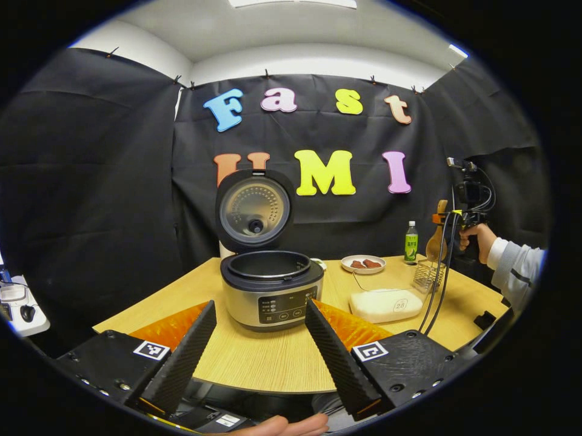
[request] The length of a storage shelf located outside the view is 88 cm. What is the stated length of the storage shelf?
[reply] The stated length of the storage shelf is 88 cm.
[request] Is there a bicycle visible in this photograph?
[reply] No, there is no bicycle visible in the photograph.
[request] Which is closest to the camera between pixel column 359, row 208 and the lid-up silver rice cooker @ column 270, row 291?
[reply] lid-up silver rice cooker @ column 270, row 291
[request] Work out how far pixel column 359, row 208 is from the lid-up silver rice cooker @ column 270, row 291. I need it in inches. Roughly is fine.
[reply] 32
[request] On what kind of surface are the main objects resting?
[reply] A light wooden tabletop
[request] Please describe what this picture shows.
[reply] A wide-angle view shows a two-jawed gripper facing an open rice cooker on a wooden table, with a bottle, a plate and a white case nearby, colorful letters on a black curtain behind, and a person's hand holding a device at the right.
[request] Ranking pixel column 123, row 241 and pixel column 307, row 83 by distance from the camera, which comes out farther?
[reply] pixel column 307, row 83
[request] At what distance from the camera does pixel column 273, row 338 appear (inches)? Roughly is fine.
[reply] 12
